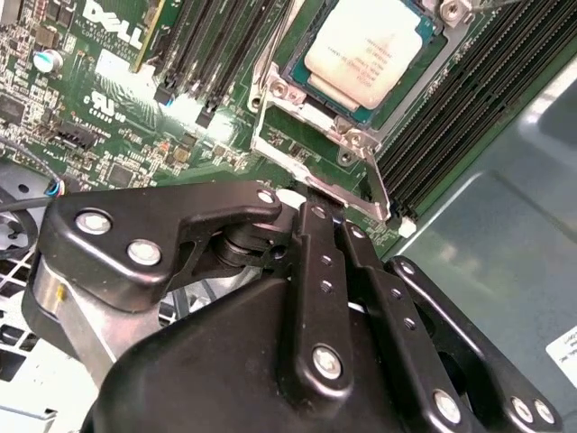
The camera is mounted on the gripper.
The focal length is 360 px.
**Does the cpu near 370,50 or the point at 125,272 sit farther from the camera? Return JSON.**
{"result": "cpu near 370,50"}

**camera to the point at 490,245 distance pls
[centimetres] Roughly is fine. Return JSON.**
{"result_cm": 17}

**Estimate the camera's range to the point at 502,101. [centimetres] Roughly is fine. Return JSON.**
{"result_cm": 18}

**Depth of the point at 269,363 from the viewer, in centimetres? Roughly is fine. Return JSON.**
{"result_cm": 7}

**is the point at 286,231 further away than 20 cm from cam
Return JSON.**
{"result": false}

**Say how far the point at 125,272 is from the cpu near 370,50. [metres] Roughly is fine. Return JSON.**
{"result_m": 0.14}

